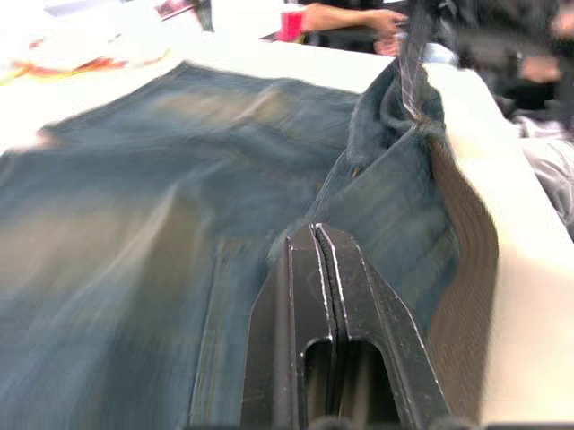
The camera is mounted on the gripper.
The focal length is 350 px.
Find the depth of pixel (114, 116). About 0.404 meters from the camera.
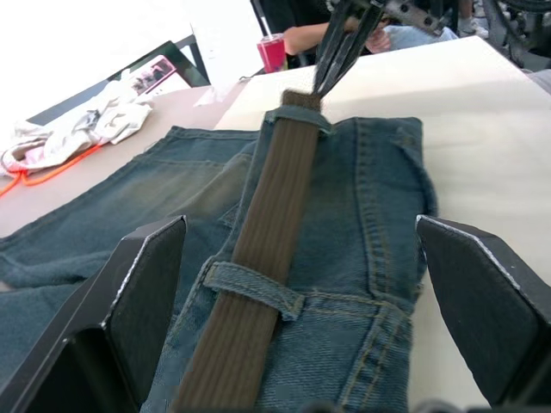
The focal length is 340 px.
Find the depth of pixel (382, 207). About 0.219 meters from the camera.
